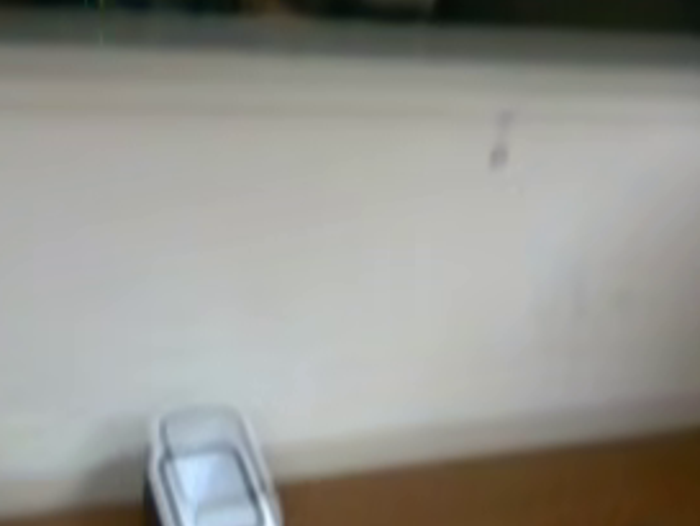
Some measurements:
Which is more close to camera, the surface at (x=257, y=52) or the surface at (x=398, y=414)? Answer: the surface at (x=257, y=52)
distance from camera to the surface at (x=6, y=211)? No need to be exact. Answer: approximately 55cm
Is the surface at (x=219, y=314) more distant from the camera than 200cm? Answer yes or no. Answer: no
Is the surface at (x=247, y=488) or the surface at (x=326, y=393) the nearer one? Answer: the surface at (x=247, y=488)
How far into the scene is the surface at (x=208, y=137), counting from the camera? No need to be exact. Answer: approximately 59cm
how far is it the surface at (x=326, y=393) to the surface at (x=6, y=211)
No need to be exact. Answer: approximately 34cm
